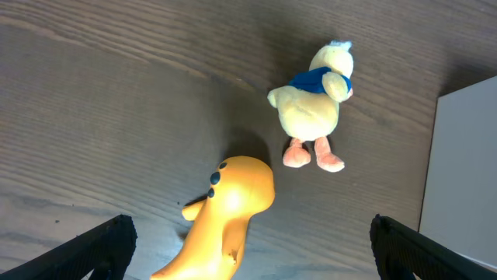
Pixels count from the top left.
If this picture were rotated 90 degrees counterclockwise, which of the orange toy or the fuzzy cloth duck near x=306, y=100 would be further left? Answer: the fuzzy cloth duck
Sweeping upward from the bottom border of the picture, would the fuzzy cloth duck be reached before the orange toy? Answer: no
